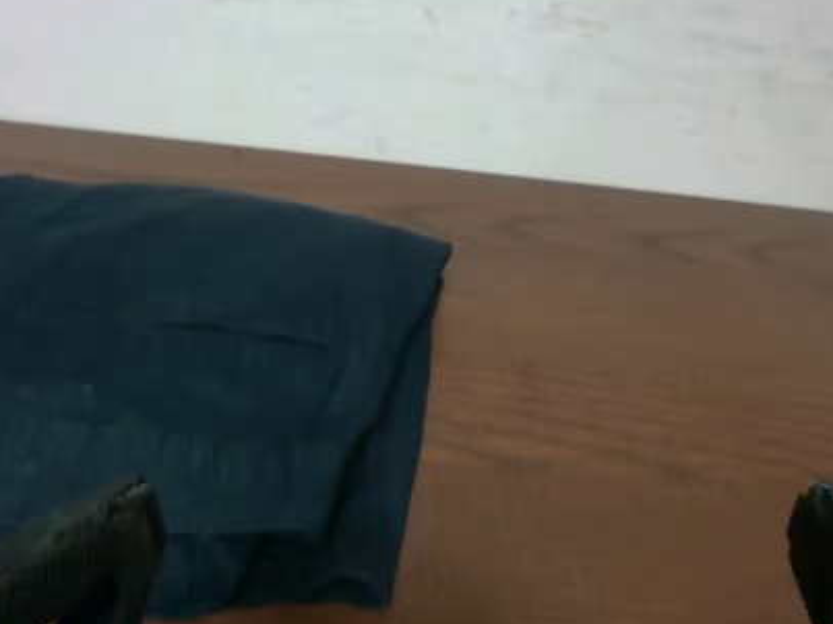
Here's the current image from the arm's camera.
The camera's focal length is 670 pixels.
- left or right from the gripper to the garment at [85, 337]: left
- fingers to the garment forward along the gripper's axis (inches): 7.1
